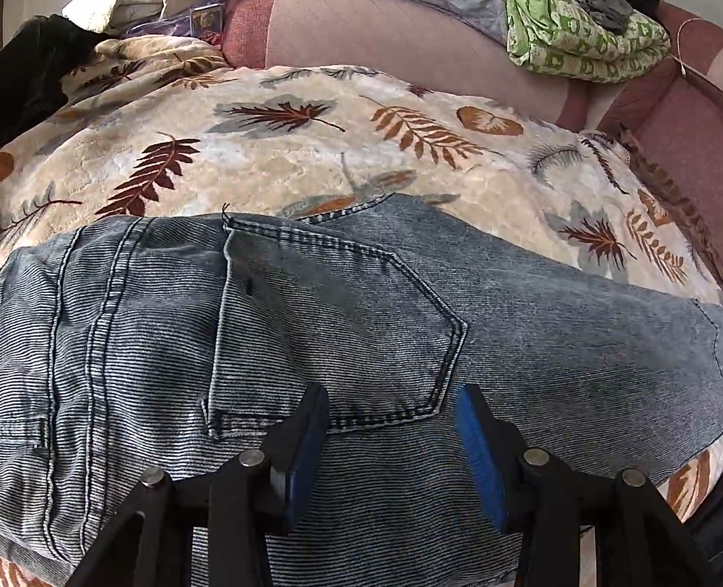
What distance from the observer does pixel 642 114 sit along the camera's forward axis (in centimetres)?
56.0

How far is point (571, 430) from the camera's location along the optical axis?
0.154 meters

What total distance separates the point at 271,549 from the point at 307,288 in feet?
0.383

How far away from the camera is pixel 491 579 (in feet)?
0.326

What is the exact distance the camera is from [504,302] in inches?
8.12

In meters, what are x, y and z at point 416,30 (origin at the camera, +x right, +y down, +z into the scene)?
(0.086, -0.479, 0.479)

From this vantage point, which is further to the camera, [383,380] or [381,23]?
[381,23]

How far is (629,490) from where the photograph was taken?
0.049 m

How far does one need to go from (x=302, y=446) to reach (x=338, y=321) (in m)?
0.088

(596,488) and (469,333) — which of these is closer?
(596,488)

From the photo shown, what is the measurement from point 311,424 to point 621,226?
0.465 m

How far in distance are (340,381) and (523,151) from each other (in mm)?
430

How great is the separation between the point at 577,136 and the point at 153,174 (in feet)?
2.577

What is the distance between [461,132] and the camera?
0.389 meters

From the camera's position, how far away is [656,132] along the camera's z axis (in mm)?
541

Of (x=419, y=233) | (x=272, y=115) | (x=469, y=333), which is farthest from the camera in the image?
(x=272, y=115)

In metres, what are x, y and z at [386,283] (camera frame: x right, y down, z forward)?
(0.013, -0.005, 0.188)

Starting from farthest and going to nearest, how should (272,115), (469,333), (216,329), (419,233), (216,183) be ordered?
1. (272,115)
2. (216,183)
3. (419,233)
4. (469,333)
5. (216,329)

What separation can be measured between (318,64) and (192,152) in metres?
0.371

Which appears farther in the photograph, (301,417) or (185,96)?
(185,96)

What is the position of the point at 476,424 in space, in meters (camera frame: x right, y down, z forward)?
(0.032, 0.037, 0.088)

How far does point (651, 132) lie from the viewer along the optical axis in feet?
1.830

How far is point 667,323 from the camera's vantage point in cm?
23.5
